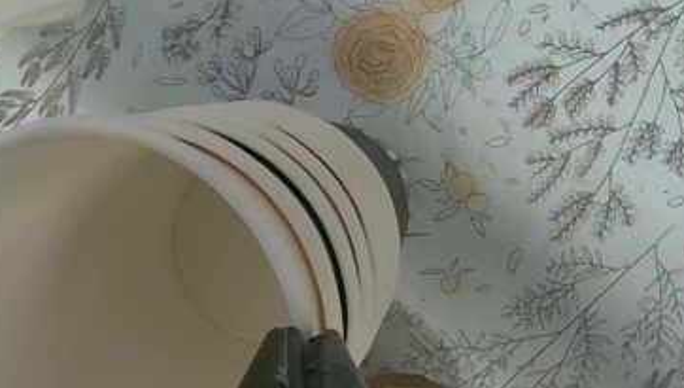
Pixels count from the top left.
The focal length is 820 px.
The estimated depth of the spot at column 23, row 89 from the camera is 14.7 inches.
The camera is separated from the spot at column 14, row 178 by 6.5 inches.
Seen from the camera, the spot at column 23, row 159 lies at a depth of 6.3 inches.
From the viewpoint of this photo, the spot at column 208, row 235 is 9.5 inches away.
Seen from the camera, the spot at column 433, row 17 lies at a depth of 13.5 inches.
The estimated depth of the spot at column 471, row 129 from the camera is 13.7 inches.
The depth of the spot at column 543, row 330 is 14.0 inches.
